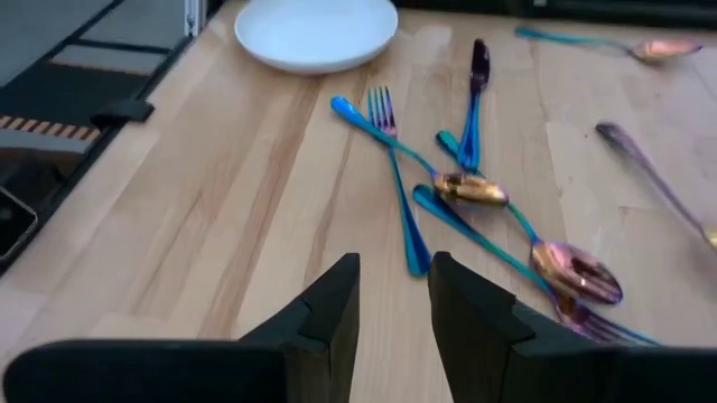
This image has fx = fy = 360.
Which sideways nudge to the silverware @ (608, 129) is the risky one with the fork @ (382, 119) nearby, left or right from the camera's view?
left

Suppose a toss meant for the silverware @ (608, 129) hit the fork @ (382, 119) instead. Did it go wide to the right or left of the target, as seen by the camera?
left

